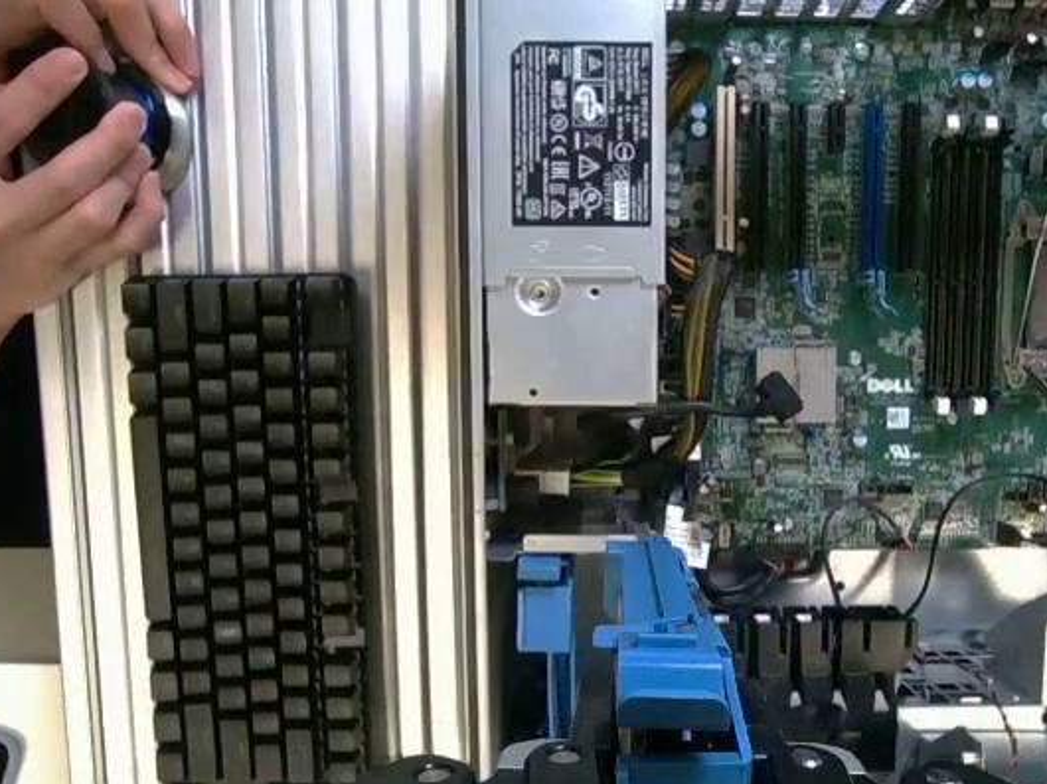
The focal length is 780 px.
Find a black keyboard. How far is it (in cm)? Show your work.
Position in the image: (245, 482)
Endpoints: (146, 579), (358, 565)
Apparent size = sqrt((358 - 146)^2 + (579 - 565)^2) = 212 px
Real size: about 11.8 cm
Depth = focal length * real size / apparent size = 780 * 11.8 / 212 = 43.4 cm
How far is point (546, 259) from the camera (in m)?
0.283
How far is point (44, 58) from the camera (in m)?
0.380
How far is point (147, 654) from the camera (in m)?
0.469
